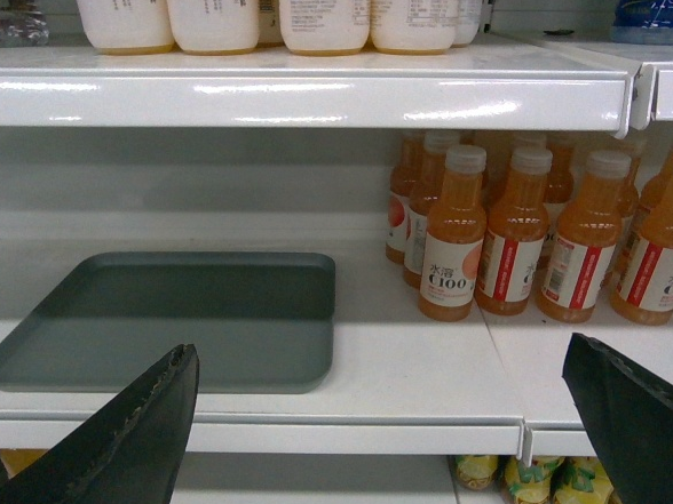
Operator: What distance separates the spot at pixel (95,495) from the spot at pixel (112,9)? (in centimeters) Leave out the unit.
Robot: 34.6
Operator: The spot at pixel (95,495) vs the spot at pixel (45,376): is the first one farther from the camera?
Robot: no
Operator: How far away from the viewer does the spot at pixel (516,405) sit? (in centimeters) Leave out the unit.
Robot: 42.3
